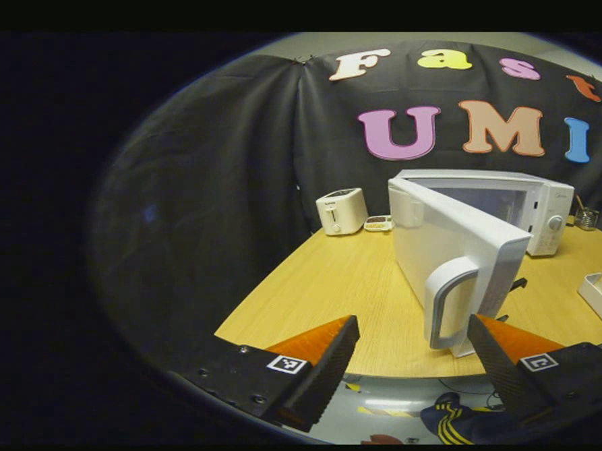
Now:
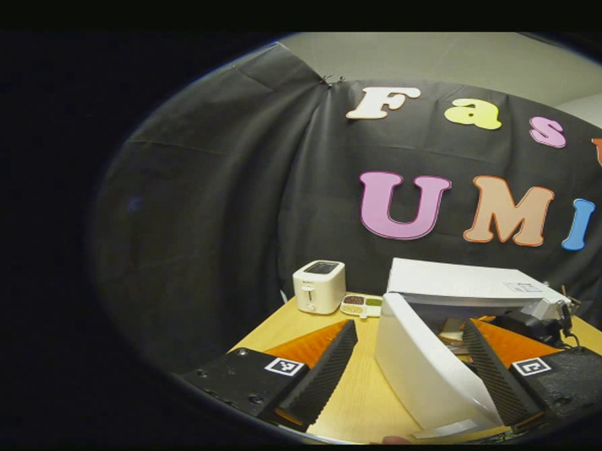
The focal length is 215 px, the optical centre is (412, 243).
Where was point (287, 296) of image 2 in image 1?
[314, 230]
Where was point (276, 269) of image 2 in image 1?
[301, 206]
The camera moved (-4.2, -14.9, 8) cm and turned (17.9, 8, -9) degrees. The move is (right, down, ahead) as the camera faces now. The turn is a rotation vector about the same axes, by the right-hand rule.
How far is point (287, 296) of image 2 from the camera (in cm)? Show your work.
Same point in image 1: (314, 230)
Lens distortion: too large to triangulate
Estimated depth ≈ 75.7 cm
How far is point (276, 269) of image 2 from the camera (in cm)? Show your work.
Same point in image 1: (301, 206)
Lens distortion: too large to triangulate
Estimated depth ≈ 73.0 cm
